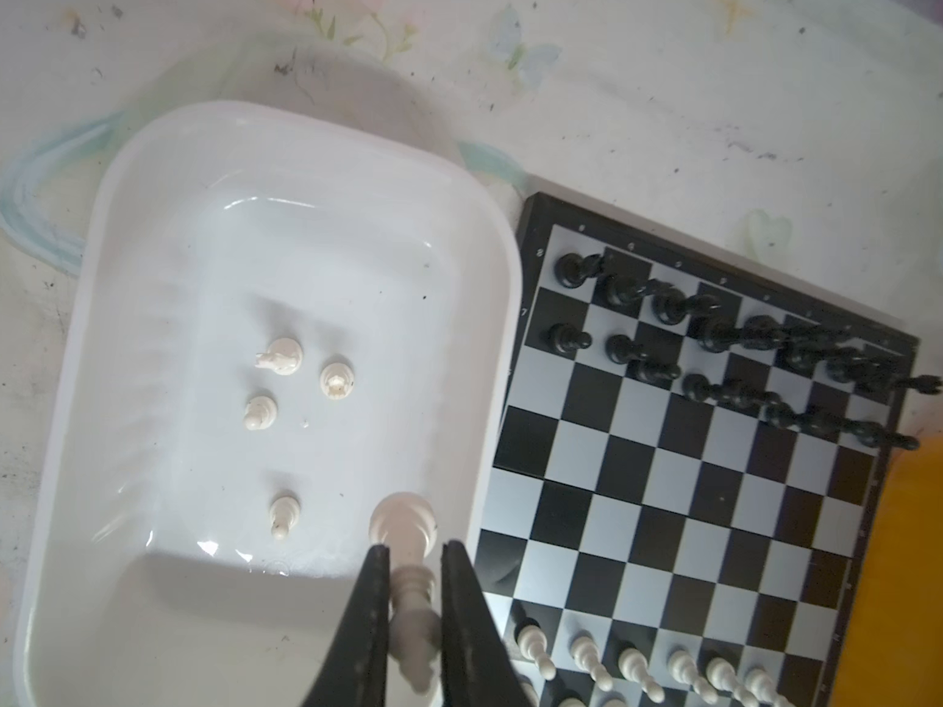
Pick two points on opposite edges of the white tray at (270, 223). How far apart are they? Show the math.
Actual span ≈ 16.2 cm
Edges: (58, 393), (488, 473)
Apparent span = √((488 - 58)² + (473 - 393)²) = 437 px
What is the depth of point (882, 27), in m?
0.280
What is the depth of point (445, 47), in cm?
23.2
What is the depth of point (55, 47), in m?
0.201
